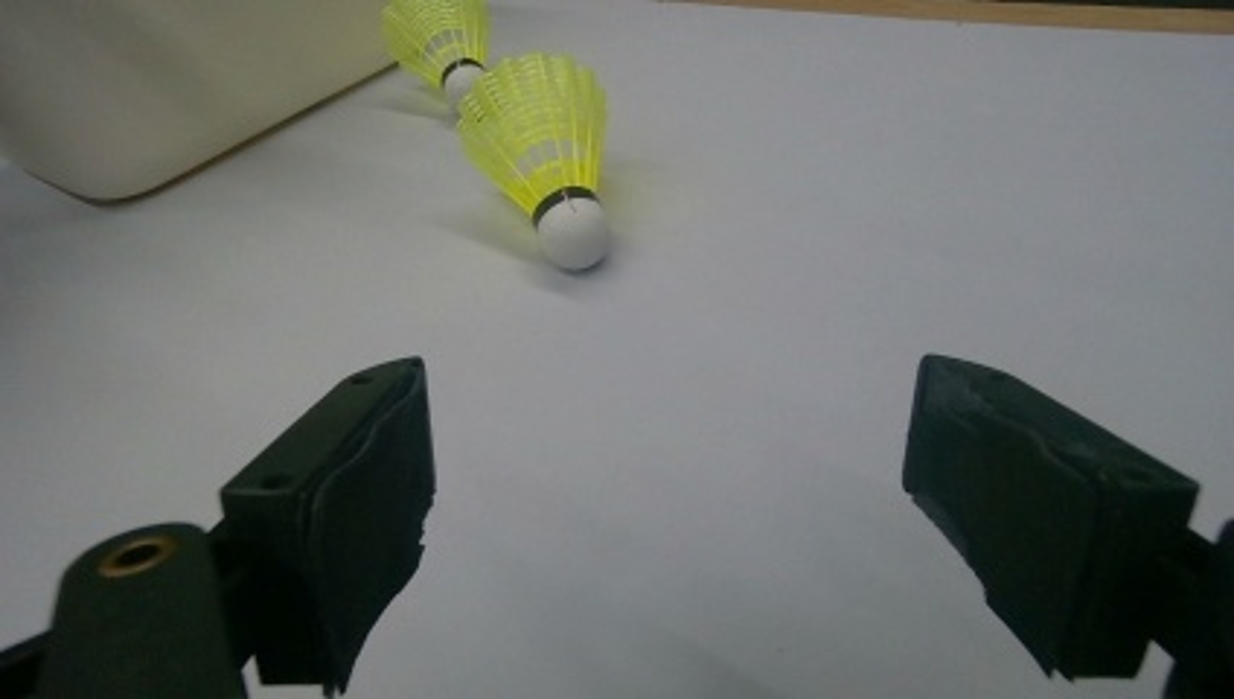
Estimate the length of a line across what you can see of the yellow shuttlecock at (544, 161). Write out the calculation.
Real size ≈ 5.3 cm
Edge pixels: (472, 161), (600, 161)
Size in pixels = 600 - 472 = 128 px
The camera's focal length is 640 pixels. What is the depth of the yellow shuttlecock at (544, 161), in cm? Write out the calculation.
Distance from the camera = focal length · real size / size in pixels = 640 · 5.3 / 128 = 26.5 cm
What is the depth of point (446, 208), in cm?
28.8
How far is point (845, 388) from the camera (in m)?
0.19
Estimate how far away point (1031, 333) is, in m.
0.19
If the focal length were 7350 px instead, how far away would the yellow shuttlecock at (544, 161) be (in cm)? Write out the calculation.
Distance from the camera = focal length · real size / size in pixels = 7350 · 5.3 / 128 = 304.3 cm
